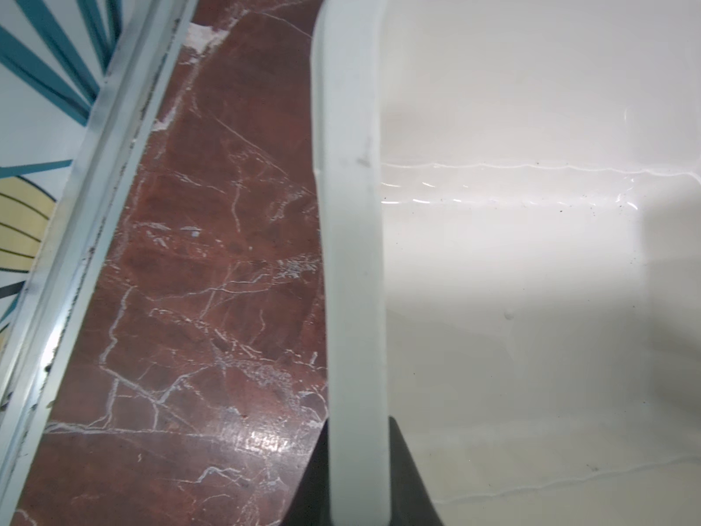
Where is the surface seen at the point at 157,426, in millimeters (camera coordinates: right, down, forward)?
(-135, 107, 211)

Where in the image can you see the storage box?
[531,281]

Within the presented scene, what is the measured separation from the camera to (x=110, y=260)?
209 mm

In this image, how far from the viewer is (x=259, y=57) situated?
219 mm

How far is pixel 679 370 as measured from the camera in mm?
206

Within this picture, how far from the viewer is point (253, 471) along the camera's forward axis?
0.215 m

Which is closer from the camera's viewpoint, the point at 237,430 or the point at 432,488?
the point at 432,488

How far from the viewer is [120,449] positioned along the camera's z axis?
20.9 centimetres

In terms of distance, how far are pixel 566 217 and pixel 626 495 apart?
0.160 metres

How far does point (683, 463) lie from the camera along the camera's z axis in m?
0.178

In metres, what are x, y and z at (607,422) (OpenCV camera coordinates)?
(0.188, 0.109, 0.209)

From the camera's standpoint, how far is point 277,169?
219 millimetres

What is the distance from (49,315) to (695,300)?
45.4cm

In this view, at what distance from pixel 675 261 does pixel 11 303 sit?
1.645ft

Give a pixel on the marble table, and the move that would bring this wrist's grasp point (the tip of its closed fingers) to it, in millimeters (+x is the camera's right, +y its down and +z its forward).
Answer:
[211,296], offset (-102, -27, 119)

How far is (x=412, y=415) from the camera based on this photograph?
7.92 inches

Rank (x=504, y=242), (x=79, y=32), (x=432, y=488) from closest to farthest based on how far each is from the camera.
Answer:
1. (x=432, y=488)
2. (x=504, y=242)
3. (x=79, y=32)

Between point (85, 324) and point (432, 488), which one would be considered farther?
point (85, 324)

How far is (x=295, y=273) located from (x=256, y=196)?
60 millimetres
